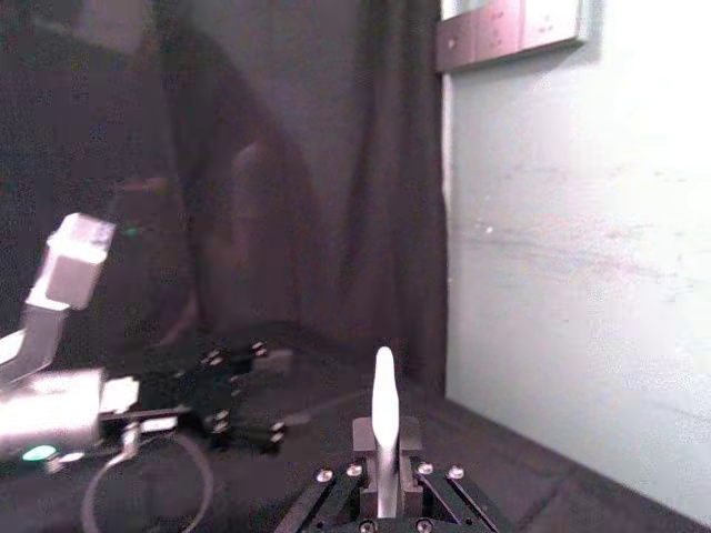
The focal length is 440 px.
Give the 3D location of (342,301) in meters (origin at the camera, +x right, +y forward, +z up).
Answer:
(-0.025, 0.907, -0.070)

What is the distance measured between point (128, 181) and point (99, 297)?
0.197 metres

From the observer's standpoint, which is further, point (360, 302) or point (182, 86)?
point (360, 302)

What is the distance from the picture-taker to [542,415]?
0.804m

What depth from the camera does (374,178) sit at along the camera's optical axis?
2.817ft

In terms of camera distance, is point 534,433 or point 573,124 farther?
point 534,433

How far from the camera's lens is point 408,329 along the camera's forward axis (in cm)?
92.8

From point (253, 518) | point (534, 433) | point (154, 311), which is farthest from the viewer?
point (534, 433)

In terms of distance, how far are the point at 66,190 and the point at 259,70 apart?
1.208 feet

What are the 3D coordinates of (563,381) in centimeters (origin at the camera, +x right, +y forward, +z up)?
(36.5, 76.1, -19.9)

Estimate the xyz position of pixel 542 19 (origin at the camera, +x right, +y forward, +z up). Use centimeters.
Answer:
(28.5, 65.9, 37.7)

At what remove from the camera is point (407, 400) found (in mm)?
566

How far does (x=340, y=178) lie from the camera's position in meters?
0.847

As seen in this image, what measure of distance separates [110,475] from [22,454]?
16.4 centimetres

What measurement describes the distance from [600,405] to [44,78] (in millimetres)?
996

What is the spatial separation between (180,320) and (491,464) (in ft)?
1.926

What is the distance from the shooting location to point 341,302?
0.907 metres

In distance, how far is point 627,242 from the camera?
0.650m

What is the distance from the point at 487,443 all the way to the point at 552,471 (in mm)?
69

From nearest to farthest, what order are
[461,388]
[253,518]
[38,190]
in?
[253,518], [38,190], [461,388]

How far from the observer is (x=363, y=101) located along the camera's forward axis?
2.704 feet

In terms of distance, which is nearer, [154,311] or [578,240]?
[578,240]

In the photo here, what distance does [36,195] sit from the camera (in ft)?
2.135
